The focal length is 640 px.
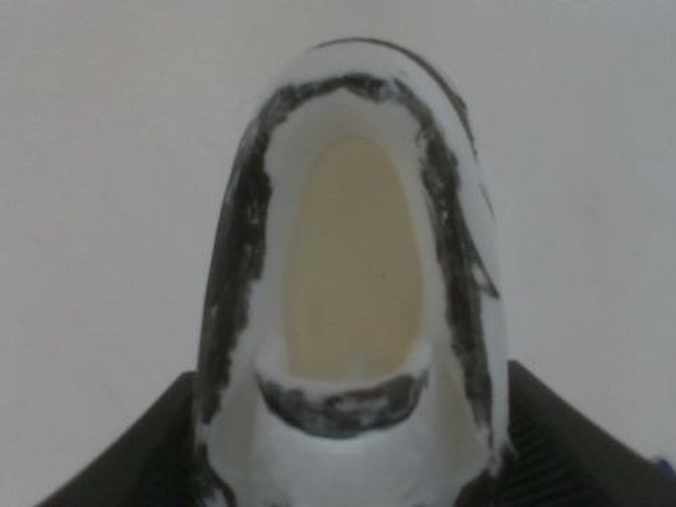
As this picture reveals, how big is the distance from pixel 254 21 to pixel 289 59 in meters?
0.017

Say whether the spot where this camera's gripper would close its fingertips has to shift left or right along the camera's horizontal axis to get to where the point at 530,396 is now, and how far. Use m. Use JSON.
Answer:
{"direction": "right", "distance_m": 0.025}

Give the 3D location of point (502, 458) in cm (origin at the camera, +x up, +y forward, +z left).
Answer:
(-3.5, 10.9, -2.8)

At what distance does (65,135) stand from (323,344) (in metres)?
0.143

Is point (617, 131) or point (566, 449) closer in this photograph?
point (566, 449)

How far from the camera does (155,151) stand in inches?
8.64

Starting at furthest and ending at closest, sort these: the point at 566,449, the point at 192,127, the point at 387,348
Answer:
the point at 192,127
the point at 387,348
the point at 566,449

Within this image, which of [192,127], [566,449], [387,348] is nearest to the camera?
[566,449]

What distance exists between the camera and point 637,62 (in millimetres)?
223

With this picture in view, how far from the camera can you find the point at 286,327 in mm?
120

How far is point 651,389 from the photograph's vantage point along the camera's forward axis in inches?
9.25

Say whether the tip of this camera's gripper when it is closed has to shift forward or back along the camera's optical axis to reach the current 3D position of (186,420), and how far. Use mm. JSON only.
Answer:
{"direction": "back", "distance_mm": 21}

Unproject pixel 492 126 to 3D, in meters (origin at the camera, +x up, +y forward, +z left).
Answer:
(0.045, 0.223, -0.054)

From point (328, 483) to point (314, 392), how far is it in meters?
0.012

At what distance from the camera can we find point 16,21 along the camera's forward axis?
21.3 centimetres

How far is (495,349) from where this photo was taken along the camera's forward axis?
0.231 metres

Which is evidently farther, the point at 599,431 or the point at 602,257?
the point at 602,257

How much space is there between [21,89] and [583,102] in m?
0.192

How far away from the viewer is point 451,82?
0.221 m

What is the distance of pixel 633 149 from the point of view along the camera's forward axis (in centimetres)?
22.6

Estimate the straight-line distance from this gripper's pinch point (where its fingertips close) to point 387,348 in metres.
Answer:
0.012

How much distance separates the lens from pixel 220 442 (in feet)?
0.296

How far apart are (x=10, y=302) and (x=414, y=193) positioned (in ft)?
0.530

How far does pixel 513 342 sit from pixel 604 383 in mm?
38

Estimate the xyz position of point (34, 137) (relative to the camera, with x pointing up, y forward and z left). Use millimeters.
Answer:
(39, 217, 102)

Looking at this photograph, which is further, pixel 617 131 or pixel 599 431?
pixel 617 131

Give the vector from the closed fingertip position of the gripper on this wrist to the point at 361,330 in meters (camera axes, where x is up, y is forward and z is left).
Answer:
(0.014, 0.005, 0.000)
